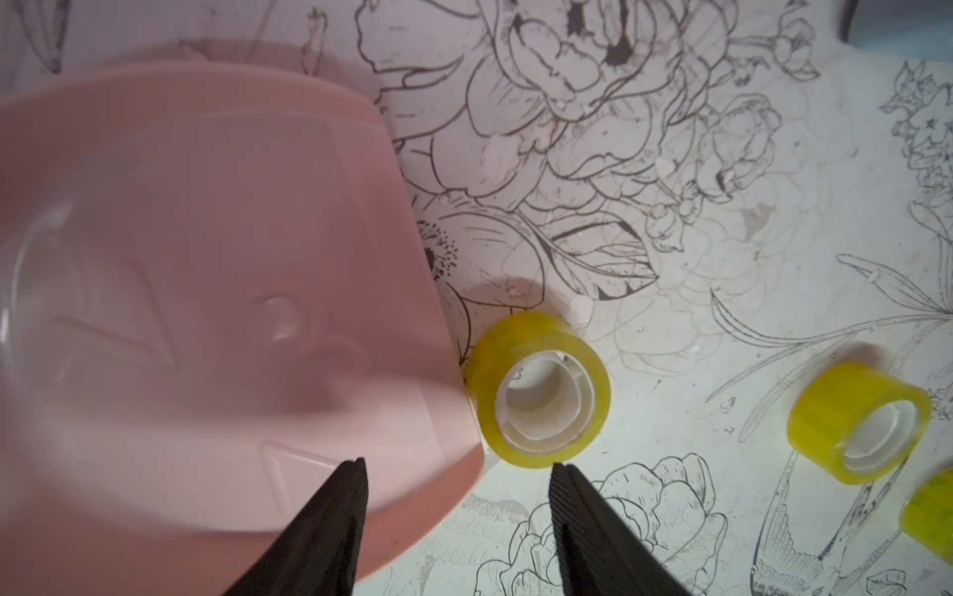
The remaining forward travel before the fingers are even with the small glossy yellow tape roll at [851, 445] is 3.4 cm.
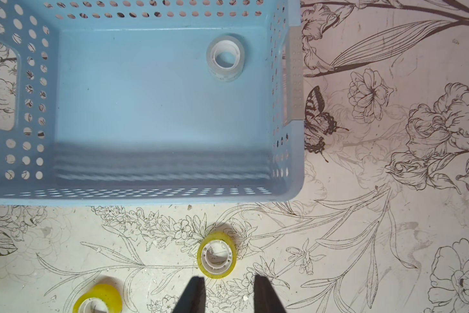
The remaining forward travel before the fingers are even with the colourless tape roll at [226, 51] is 24.2 cm.
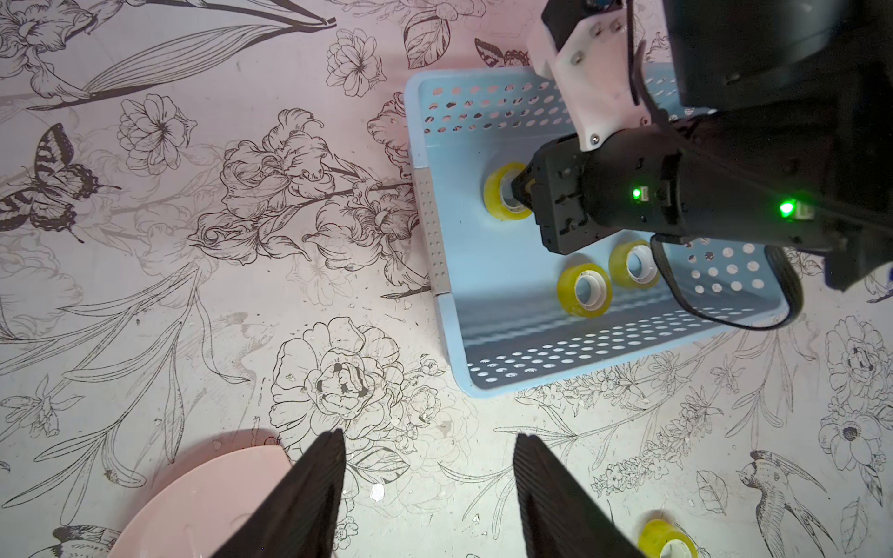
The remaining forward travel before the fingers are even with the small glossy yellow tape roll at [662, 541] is 8.6 cm.
